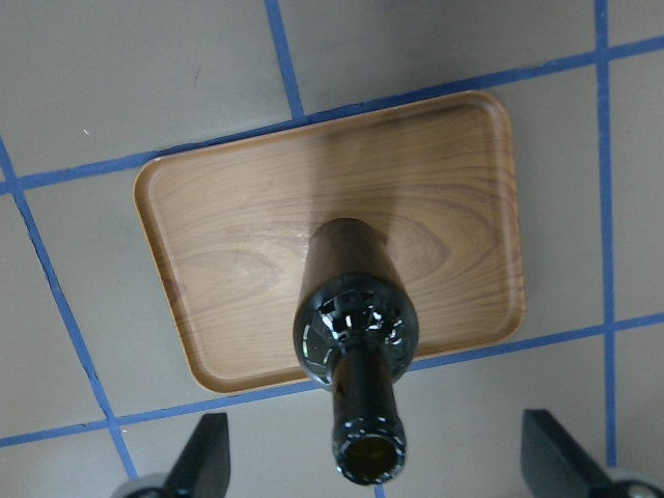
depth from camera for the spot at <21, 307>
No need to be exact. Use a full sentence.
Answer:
Looking through the camera, the spot at <21, 307> is about 43 centimeters away.
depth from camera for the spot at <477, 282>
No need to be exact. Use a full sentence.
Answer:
Looking through the camera, the spot at <477, 282> is about 43 centimeters away.
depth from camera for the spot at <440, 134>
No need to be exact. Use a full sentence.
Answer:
Looking through the camera, the spot at <440, 134> is about 39 centimeters away.
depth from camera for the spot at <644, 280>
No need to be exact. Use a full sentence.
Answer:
Looking through the camera, the spot at <644, 280> is about 44 centimeters away.
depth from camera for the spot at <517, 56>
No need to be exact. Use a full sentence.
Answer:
Looking through the camera, the spot at <517, 56> is about 37 centimeters away.
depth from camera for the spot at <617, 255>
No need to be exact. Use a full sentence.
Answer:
Looking through the camera, the spot at <617, 255> is about 43 centimeters away.
